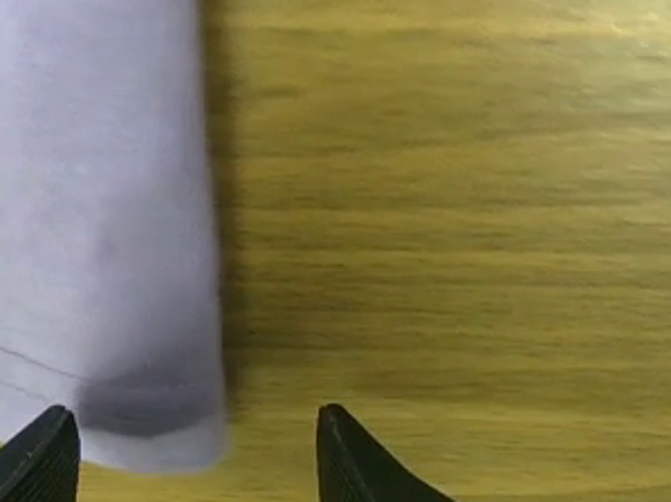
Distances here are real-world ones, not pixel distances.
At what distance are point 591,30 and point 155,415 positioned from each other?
0.093 metres

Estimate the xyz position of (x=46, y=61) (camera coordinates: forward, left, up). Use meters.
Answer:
(0.122, 0.041, 0.027)

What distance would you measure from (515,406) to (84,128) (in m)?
0.087

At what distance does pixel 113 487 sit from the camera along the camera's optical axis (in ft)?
0.585

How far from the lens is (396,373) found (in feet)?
0.512

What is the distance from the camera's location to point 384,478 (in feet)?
0.358

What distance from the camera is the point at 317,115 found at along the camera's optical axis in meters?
0.132

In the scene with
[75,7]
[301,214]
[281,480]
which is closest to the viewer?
[75,7]

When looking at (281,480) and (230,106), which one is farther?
(281,480)

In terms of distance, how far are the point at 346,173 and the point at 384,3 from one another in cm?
2.6

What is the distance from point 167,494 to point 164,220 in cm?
7.0

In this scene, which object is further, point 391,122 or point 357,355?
point 357,355

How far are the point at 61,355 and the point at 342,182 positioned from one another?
5.7 cm

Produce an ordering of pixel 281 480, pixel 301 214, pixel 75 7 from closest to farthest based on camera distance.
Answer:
1. pixel 75 7
2. pixel 301 214
3. pixel 281 480

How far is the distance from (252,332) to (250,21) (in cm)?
5.5

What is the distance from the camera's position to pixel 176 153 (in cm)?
13.0

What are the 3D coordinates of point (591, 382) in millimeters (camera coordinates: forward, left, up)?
(154, -43, -22)

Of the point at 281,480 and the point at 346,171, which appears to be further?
the point at 281,480

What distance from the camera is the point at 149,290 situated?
14.2 cm

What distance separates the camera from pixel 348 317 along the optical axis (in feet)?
0.495

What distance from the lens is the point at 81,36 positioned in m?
0.120

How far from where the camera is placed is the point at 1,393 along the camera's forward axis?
155 millimetres

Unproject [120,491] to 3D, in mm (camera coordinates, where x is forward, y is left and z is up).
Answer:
(179, 45, -51)
